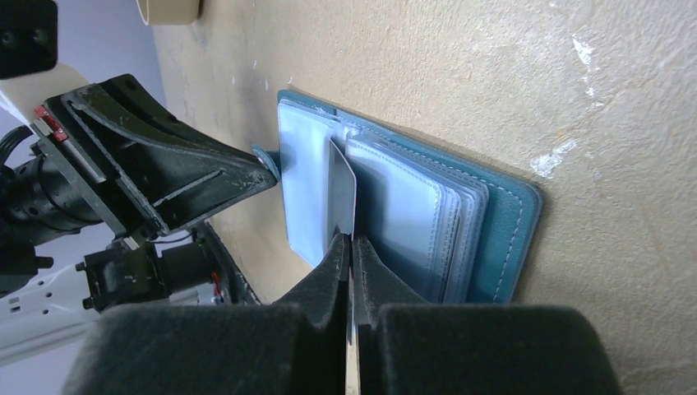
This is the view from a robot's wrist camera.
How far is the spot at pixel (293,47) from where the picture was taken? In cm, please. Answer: Approx. 18.9 cm
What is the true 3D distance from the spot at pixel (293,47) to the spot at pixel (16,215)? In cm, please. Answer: Approx. 21.9 cm
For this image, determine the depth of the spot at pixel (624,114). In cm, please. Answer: Approx. 7.5 cm
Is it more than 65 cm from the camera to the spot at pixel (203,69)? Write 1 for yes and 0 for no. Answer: 0
